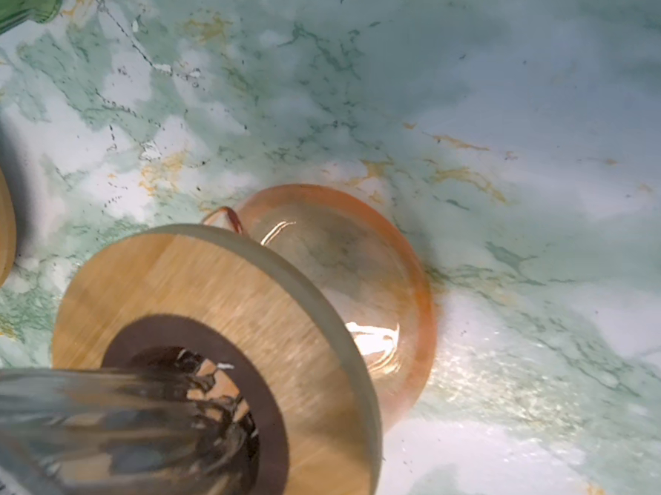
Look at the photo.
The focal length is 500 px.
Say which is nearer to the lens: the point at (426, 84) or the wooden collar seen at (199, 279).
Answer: wooden collar seen at (199, 279)
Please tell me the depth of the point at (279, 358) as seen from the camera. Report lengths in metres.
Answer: 0.112
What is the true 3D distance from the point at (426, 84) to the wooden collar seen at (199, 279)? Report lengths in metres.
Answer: 0.113
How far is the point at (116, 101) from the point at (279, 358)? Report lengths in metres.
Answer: 0.175
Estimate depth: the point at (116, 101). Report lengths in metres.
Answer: 0.230
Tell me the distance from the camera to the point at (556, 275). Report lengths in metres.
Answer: 0.187
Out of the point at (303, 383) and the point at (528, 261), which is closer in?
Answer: point at (303, 383)
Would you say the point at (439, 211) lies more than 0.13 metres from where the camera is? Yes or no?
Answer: Yes
